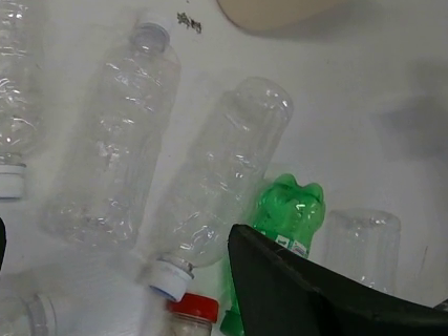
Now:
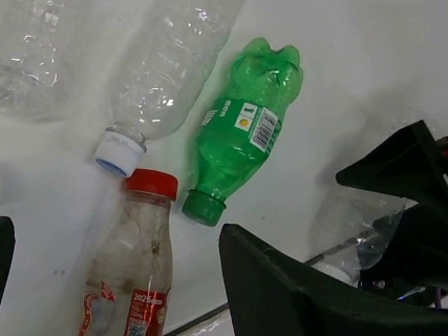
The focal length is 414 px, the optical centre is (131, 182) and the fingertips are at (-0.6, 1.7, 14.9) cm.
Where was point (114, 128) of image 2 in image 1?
[166, 258]
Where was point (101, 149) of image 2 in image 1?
[155, 277]
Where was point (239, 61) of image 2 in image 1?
[269, 191]
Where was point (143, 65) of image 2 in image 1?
[187, 197]
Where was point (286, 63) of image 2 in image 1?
[311, 196]
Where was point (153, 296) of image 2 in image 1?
out of view
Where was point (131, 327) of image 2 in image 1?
out of view
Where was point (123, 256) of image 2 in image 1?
out of view
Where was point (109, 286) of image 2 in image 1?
out of view
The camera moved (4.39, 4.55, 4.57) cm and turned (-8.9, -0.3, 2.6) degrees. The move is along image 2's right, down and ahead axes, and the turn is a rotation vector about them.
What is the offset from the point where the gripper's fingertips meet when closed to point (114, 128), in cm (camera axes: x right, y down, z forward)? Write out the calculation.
Match in image 1: (166, 258)
Lens distortion: small
Corrected for the turn = (166, 258) rotated by (8.9, 0.3, -2.6) degrees = (170, 191)
Disparity in y = 191 − 128 = 63 px
Pixels from centre = 191 − 182 = 9 px
Depth = (focal length × move down − pixels from centre × move ahead) / disparity = (414 × 4.55 − 9 × 4.57) / 63 = (1883.7 − 41.13) / 63 = 1842.57 / 63 = 29.2 cm
Right of the camera = (x − centre x) × depth / focal length = (114 − 131) × 29.2 / 414 = -1.2 cm
Down from the camera = (y − centre y) × depth / focal length = (128 − 182) × 29.2 / 414 = -3.8 cm
From the fingertips = (right, down, depth) − fingertips = (-1.2, -3.8, 29.2) − (-0.6, 1.7, 14.9) = (-0.6, -5.5, 14.3) cm
Between the fingers? no
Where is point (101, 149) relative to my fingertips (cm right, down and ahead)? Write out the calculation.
Match in image 1: (155, 277)
Lens distortion: small
Corrected for the turn = (155, 277) rotated by (8.9, 0.3, -2.6) degrees = (159, 210)
Disparity in y = 210 − 149 = 61 px
Pixels from centre = 210 − 182 = 28 px
Depth = (focal length × move down − pixels from centre × move ahead) / disparity = (414 × 4.55 − 28 × 4.57) / 61 = (1883.7 − 127.96) / 61 = 1755.74 / 61 = 28.8 cm
Right of the camera = (x − centre x) × depth / focal length = (101 − 131) × 28.8 / 414 = -2.1 cm
Down from the camera = (y − centre y) × depth / focal length = (149 − 182) × 28.8 / 414 = -2.3 cm
From the fingertips = (right, down, depth) − fingertips = (-2.1, -2.3, 28.8) − (-0.6, 1.7, 14.9) = (-1.5, -4.0, 13.9) cm
Between the fingers? no
